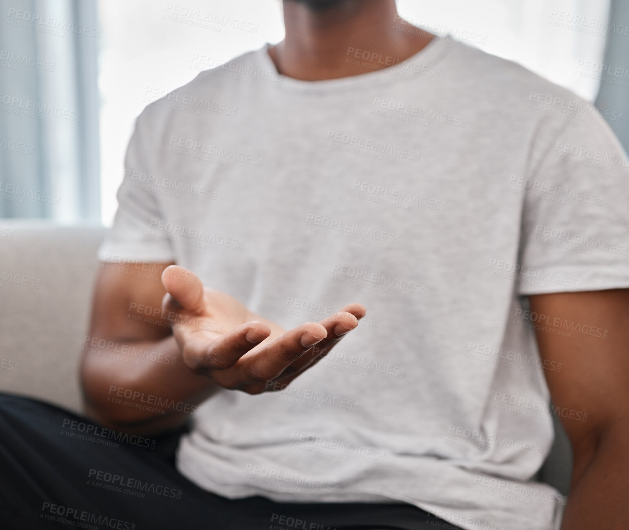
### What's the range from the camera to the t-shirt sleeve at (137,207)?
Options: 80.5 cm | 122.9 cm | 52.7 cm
80.5 cm

